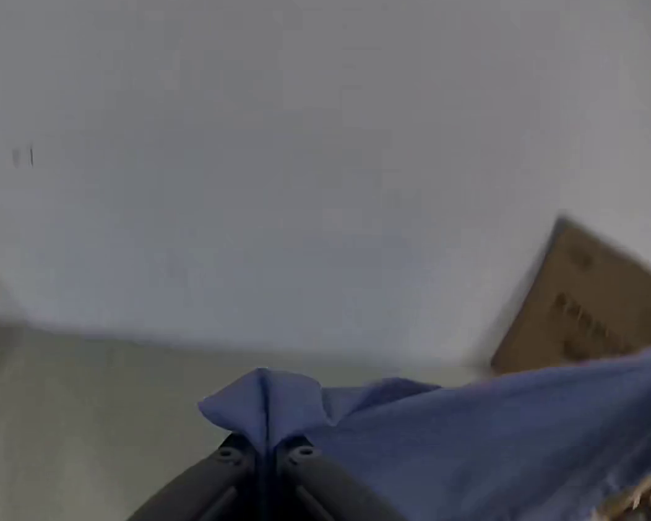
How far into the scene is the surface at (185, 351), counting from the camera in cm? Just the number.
65.5
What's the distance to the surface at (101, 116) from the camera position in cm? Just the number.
50.7
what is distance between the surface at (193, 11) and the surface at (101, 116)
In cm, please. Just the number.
24.6
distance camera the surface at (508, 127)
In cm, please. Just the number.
70.8
